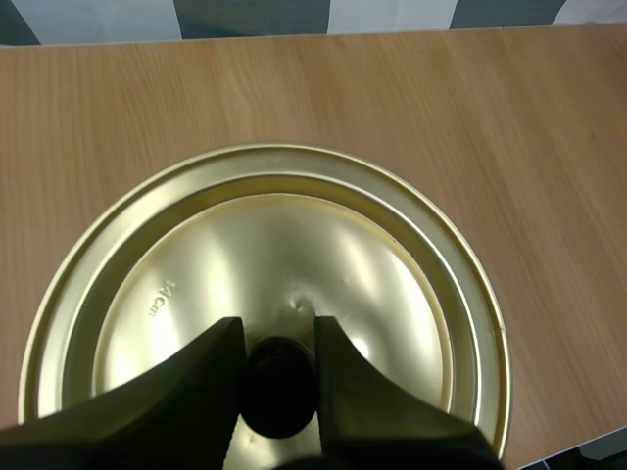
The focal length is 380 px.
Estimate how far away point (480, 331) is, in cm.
15.0
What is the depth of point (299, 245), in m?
0.159
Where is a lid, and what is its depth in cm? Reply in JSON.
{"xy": [275, 235], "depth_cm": 15.9}
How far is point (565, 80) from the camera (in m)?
0.463
